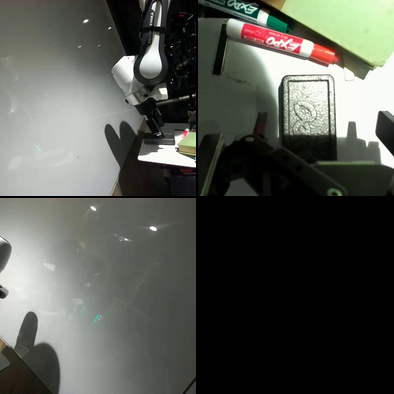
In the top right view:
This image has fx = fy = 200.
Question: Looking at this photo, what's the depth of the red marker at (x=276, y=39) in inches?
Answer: roughly 8.0 in

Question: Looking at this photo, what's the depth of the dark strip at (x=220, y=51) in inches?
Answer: roughly 8.6 in

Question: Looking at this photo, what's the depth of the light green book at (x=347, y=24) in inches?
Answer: roughly 7.1 in

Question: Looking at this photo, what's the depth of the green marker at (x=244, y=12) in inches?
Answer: roughly 8.0 in

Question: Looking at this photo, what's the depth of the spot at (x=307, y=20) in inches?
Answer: roughly 7.2 in

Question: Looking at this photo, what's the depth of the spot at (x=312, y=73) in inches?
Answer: roughly 8.5 in

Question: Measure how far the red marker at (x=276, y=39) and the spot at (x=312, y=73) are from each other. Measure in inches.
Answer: roughly 2.0 in

